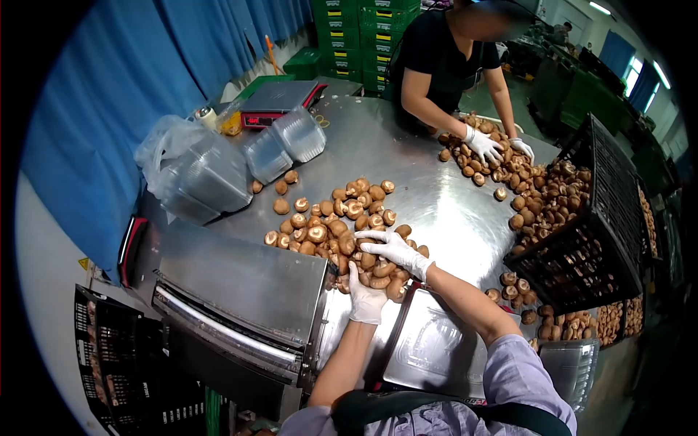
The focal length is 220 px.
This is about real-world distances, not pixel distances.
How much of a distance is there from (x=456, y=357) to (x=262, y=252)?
1.578ft

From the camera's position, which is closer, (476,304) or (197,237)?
(476,304)

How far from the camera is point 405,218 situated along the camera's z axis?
64.5 cm

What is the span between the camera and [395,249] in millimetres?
442

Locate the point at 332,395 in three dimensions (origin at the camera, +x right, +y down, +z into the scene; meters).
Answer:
(-0.044, 0.315, 0.318)

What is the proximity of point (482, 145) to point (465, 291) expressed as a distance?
0.516 metres

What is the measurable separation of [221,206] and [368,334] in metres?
0.570

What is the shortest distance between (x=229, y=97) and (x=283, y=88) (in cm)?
103.6

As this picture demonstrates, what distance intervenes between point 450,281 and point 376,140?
1.858 ft

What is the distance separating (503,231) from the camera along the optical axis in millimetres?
603

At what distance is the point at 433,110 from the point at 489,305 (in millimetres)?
586

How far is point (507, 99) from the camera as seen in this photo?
63.1 centimetres

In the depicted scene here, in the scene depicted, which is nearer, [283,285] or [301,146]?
[283,285]

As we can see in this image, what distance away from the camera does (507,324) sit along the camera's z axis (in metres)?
0.283

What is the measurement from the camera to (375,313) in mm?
402

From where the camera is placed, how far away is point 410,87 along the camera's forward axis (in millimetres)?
591

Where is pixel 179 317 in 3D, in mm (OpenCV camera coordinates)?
(-447, 239, 394)

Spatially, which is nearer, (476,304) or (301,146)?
(476,304)

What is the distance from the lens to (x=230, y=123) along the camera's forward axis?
2.659 ft

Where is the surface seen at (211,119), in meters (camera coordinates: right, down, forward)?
(-0.662, -0.473, 0.776)

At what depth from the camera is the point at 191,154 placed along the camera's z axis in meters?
0.567

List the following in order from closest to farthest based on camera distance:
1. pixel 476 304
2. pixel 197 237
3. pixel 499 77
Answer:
pixel 476 304 → pixel 197 237 → pixel 499 77

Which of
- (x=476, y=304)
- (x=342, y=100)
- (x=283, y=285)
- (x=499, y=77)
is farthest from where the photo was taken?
(x=342, y=100)
